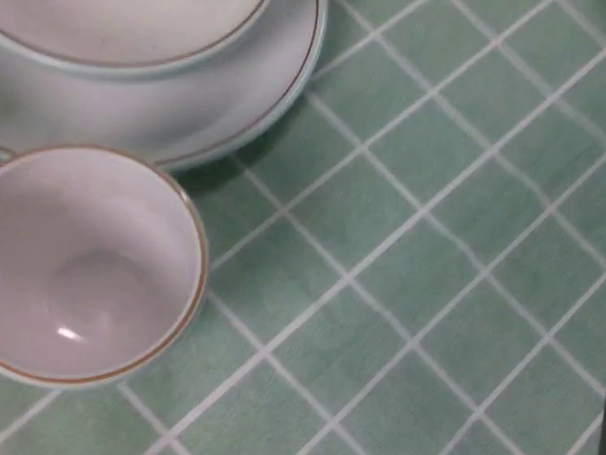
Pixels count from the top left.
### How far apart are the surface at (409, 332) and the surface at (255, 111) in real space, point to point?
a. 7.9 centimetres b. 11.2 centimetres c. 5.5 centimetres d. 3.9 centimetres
b.

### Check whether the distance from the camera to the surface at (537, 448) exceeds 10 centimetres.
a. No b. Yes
b.

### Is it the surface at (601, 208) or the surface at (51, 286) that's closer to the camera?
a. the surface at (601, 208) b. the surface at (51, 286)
b.

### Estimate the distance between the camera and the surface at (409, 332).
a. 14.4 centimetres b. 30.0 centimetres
b.

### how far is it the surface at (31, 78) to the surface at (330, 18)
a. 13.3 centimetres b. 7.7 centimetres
a.

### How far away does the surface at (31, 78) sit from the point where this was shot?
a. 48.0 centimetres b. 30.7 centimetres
b.

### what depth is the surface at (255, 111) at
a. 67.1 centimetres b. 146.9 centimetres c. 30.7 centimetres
c.

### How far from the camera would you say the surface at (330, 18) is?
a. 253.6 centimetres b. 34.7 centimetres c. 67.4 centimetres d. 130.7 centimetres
b.

